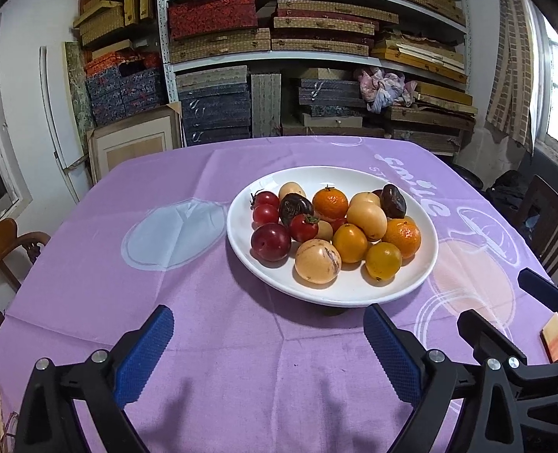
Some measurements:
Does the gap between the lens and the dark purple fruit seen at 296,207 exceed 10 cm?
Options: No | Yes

Yes

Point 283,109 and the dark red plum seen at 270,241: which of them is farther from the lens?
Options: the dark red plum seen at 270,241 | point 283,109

point 283,109

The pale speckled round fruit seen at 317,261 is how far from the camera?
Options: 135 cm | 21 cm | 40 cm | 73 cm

21 cm

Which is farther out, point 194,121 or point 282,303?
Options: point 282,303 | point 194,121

point 194,121

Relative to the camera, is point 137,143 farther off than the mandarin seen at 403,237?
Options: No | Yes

Yes

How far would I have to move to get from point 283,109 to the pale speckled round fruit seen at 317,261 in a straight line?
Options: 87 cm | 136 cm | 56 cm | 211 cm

136 cm

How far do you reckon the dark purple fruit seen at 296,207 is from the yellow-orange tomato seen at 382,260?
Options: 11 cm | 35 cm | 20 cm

11 cm

